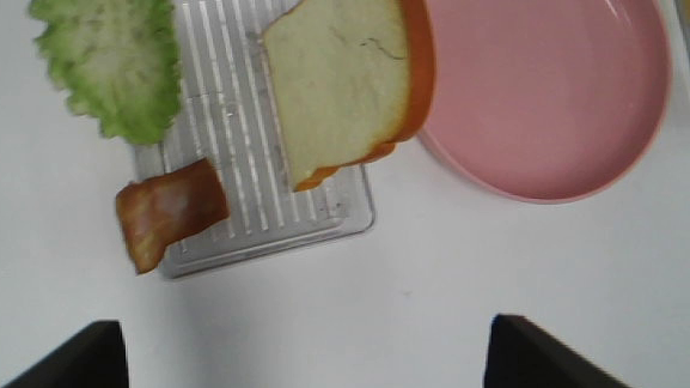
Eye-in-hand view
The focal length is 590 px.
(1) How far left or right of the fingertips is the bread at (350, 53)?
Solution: Right: 28 millimetres.
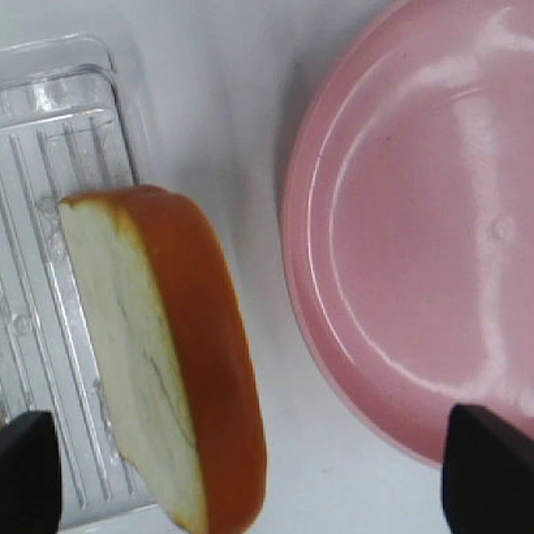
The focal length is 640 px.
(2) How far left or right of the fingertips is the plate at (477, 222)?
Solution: Right: 103 millimetres.
